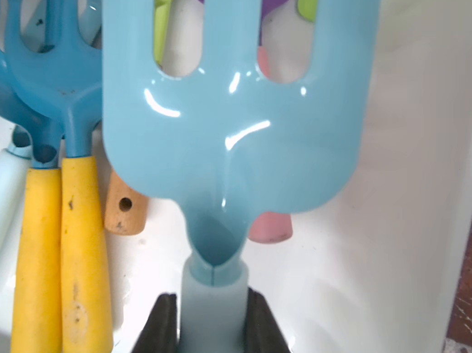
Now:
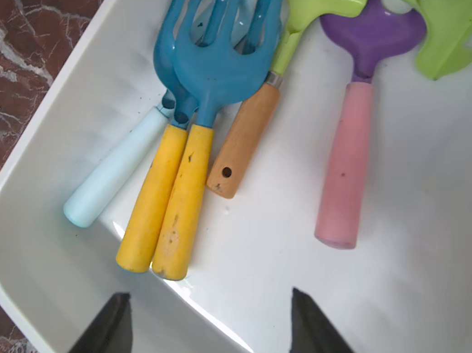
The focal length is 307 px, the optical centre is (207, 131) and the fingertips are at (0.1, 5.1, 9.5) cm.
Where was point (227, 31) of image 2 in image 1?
[72, 23]
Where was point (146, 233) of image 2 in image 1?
[41, 323]
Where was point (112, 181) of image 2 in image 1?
out of view
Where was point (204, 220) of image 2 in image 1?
[117, 269]
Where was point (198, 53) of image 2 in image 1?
[42, 61]
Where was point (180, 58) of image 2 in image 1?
[19, 74]
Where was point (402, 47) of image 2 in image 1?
out of view
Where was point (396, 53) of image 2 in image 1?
[278, 3]
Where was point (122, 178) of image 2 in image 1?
out of view
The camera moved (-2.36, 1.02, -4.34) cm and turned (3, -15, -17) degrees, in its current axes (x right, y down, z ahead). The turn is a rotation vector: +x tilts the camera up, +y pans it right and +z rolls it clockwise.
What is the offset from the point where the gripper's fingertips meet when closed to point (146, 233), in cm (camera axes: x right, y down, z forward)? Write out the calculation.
Match in image 1: (41, 323)
Lens distortion: small
Corrected for the turn = (41, 323) rotated by (-3, 15, 17) degrees = (85, 280)
Parallax in x = 85 - 146 = -61 px
Pixels from centre = 85 - 207 = -122 px
Depth = (focal length * move right - pixels from centre * move ahead) / parallax = (307 * (-2.36) - (-122) * (-4.34)) / (-61) = (-724.52 - 529.48) / (-61) = -1254 / (-61) = 20.6 cm
Right of the camera ~ -4.1 cm
Down from the camera ~ 6.4 cm
Offset = (right, down, depth) - fingertips = (-4.1, 6.4, 20.6) - (0.1, 5.1, 9.5) = (-4.2, 1.3, 11.1) cm
Would closing now pinch that exact spot? no
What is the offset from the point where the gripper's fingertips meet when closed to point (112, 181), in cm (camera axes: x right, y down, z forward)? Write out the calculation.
Match in image 1: out of view, so can't triangulate
Depth by eye ~ 23.4 cm
Right of the camera ~ -7.3 cm
Down from the camera ~ 3.6 cm
Offset = (right, down, depth) - fingertips = (-7.3, 3.6, 23.4) - (0.1, 5.1, 9.5) = (-7.4, -1.5, 13.9) cm
Would closing now pinch that exact spot? no
